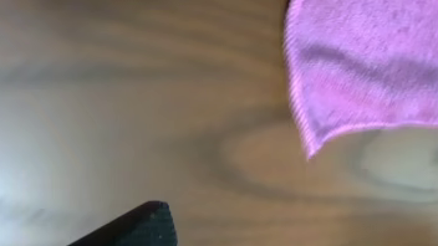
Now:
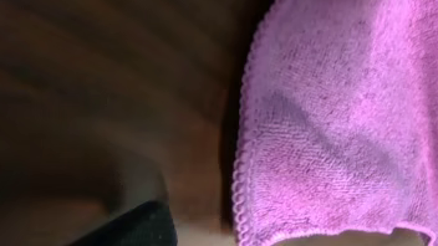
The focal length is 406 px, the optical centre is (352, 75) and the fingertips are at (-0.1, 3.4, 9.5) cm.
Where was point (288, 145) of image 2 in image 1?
[326, 73]
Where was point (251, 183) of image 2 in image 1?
[306, 97]
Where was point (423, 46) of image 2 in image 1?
out of view
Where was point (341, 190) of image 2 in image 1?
[380, 97]
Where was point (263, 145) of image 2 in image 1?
[307, 75]
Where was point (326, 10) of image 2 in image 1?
out of view
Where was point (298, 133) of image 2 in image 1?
[331, 66]
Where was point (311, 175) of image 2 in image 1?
[351, 90]
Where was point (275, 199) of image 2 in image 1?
[334, 105]
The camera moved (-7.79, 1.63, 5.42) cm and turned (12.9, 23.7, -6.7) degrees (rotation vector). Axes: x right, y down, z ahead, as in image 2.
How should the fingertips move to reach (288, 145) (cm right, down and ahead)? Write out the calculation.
Same point in image 1: (326, 73)
Lens distortion: small
Corrected for the turn = (326, 73) rotated by (-12.9, -23.7, 6.7) degrees = (133, 158)
Shift in x = 133 - 288 = -155 px
Pixels from centre = 133 - 352 = -219 px
Depth = (focal length * move right - pixels from centre * move ahead) / shift = (406 * (-7.79) - (-219) * 5.42) / (-155) = (-3162.74 - (-1186.98)) / (-155) = -1975.76 / (-155) = 12.7 cm
Right of the camera = (x - centre x) * depth / focal length = (288 - 352) * 12.7 / 406 = -2.0 cm
Down from the camera = (y - centre y) * depth / focal length = (145 - 75) * 12.7 / 406 = 2.2 cm
From the fingertips = (right, down, depth) - fingertips = (-2.0, 2.2, 12.7) - (-0.1, 3.4, 9.5) = (-1.9, -1.2, 3.2) cm
Would closing now pinch that exact spot? no
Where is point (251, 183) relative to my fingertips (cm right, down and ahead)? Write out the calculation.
Same point in image 1: (306, 97)
Lens distortion: small
Corrected for the turn = (306, 97) rotated by (-12.9, -23.7, 6.7) degrees = (100, 186)
Shift in x = 100 - 251 = -151 px
Pixels from centre = 100 - 352 = -252 px
Depth = (focal length * move right - pixels from centre * move ahead) / shift = (406 * (-7.79) - (-252) * 5.42) / (-151) = (-3162.74 - (-1365.84)) / (-151) = -1796.9 / (-151) = 11.9 cm
Right of the camera = (x - centre x) * depth / focal length = (251 - 352) * 11.9 / 406 = -3.0 cm
Down from the camera = (y - centre y) * depth / focal length = (183 - 75) * 11.9 / 406 = 3.2 cm
From the fingertips = (right, down, depth) - fingertips = (-3.0, 3.2, 11.9) - (-0.1, 3.4, 9.5) = (-2.9, -0.2, 2.4) cm
Would closing now pinch that exact spot? no
